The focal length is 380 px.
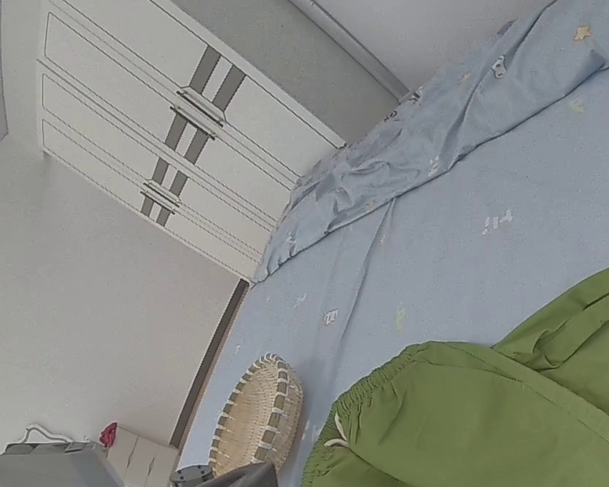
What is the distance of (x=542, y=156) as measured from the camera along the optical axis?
46.4 centimetres

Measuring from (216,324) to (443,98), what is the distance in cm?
349.9

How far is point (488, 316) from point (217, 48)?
4.588ft

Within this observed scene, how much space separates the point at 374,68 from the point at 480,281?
5.124 ft

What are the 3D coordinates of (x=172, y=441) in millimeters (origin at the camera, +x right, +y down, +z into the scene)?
(-1307, 1735, 3299)

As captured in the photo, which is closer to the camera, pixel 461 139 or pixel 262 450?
pixel 262 450

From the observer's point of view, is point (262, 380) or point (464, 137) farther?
point (262, 380)

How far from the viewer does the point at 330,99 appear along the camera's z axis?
1545 millimetres

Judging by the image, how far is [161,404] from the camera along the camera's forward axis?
132.53 inches

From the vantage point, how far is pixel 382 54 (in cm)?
167.1

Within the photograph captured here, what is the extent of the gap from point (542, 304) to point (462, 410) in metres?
0.140

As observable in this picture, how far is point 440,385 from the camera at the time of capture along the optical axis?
1.172ft

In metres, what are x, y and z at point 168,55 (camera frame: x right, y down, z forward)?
(-0.578, -0.741, 1.498)

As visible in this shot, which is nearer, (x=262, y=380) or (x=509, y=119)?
(x=509, y=119)

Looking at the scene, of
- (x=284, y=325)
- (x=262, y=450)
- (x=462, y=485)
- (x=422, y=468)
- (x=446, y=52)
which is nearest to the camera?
(x=462, y=485)

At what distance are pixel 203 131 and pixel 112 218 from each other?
2.384 metres

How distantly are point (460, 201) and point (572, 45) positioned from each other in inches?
12.91

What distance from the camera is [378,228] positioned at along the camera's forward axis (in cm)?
80.6

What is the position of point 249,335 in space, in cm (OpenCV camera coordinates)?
(-17.9, 28.3, 120.7)

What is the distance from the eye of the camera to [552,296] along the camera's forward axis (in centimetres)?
32.3

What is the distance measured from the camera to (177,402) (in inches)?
135.92

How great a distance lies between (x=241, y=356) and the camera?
1.159m

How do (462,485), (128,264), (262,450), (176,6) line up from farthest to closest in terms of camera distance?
(128,264) > (176,6) > (262,450) > (462,485)
